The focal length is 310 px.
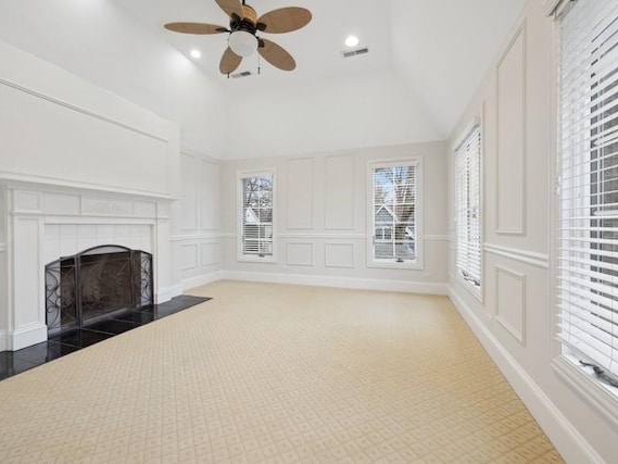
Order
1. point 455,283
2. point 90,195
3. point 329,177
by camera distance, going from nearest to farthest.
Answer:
point 90,195 < point 455,283 < point 329,177

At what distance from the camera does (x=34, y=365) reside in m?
2.45

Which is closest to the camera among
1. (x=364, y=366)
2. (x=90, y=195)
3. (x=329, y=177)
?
(x=364, y=366)

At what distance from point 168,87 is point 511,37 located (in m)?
4.04

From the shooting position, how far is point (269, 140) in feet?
19.5

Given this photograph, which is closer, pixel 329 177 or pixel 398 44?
pixel 398 44

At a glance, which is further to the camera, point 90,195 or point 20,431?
point 90,195

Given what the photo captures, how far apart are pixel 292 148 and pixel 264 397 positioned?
4.78m

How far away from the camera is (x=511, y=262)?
92.4 inches

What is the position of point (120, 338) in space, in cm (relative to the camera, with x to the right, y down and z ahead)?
(-196, 110, 312)

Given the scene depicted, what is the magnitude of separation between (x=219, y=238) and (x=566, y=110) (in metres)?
5.98

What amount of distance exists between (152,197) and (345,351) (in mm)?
3333

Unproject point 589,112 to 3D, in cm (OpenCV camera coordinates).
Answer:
(128, -55, 146)

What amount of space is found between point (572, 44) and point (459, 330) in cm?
279

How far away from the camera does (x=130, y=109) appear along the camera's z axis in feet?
13.1

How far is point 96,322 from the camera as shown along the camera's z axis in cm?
361

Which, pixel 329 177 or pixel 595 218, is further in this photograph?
pixel 329 177

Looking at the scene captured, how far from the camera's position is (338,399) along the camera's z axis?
2.05 meters

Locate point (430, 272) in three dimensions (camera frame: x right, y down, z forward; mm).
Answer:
(2066, 685, 5342)

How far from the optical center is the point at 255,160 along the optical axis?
6.36 metres

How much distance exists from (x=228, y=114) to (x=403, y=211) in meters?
3.65

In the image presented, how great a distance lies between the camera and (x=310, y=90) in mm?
5050

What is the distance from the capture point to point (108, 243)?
3.83 m
